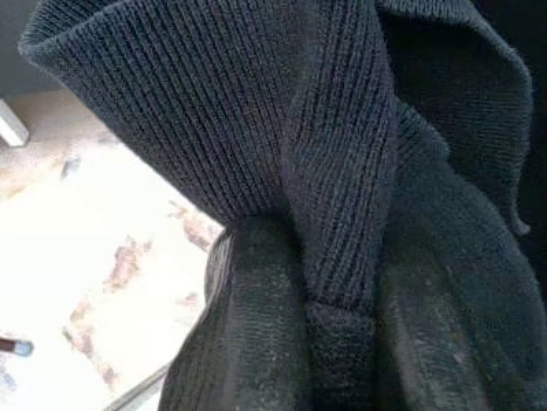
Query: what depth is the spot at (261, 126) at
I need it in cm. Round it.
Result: approx. 9cm
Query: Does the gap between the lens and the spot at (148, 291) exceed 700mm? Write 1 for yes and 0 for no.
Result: 1
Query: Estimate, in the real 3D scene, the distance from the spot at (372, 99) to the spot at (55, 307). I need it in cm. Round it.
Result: approx. 98cm
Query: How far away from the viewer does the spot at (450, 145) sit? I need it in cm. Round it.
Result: approx. 12cm
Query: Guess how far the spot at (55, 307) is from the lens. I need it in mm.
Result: approx. 953mm
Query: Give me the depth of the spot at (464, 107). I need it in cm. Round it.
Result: approx. 12cm
